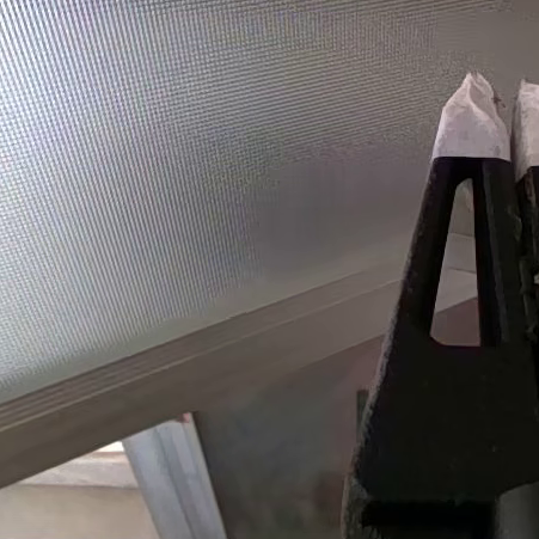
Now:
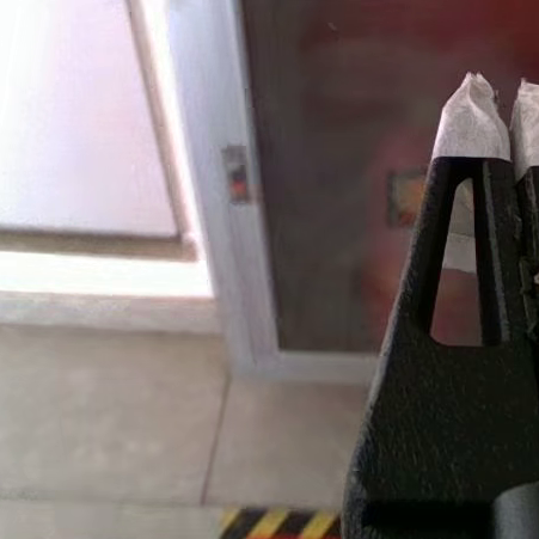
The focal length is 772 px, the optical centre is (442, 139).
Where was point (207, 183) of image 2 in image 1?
hidden
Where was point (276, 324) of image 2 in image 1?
[226, 529]
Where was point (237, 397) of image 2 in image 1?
out of view
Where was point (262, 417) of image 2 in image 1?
out of view
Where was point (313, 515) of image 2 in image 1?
out of view
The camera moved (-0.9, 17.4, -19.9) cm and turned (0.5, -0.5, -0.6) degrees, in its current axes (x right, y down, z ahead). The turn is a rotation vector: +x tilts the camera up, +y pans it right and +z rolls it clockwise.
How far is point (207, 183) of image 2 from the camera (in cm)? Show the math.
Same point in image 1: hidden, so can't triangulate
Estimated depth ≈ 84.4 cm
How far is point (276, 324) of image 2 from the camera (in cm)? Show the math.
Same point in image 1: (226, 529)
Lens distortion: small
Without the rotation = (226, 529) rotated by (-0.5, 0.5, 0.6) degrees = (228, 534)
Disparity in y = 534 − 324 = 210 px
Pixels from centre = 534 − 139 = 395 px
Depth = (focal length × move down − pixels from centre × move ahead) ÷ disparity = (772 × 17.4 − 395 × (-19.9)) ÷ 210 = (13432.8 − (-7860.5)) ÷ 210 = 21293.3 ÷ 210 = 101.4 cm
